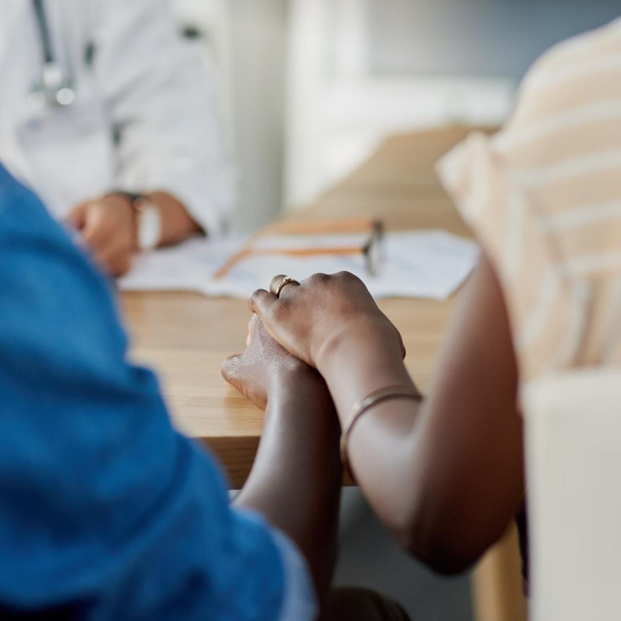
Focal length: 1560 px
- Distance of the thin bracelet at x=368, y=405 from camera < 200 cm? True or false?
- True.
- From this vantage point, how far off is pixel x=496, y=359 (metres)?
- About 0.984 m.
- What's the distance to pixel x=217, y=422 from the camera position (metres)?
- Around 1.213 m.
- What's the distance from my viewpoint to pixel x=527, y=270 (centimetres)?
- Close to 92.4 cm.
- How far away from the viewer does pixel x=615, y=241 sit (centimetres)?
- Pixel x=615, y=241 sits about 91.3 cm away.
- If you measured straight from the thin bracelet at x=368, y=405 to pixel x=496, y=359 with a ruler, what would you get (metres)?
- I get 0.147 m.
